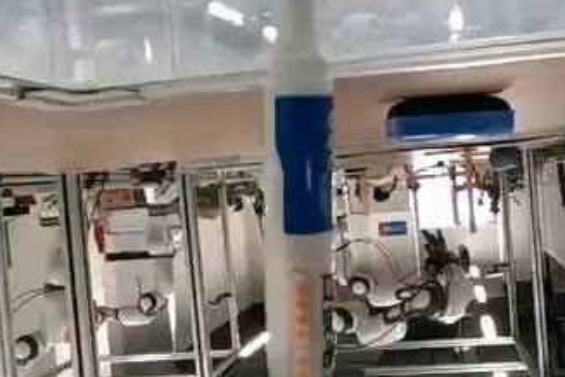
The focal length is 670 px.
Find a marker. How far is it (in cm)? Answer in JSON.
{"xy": [299, 89], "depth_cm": 13.2}
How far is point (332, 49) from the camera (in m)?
0.268
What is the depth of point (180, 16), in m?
0.198
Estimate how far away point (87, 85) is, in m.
0.302
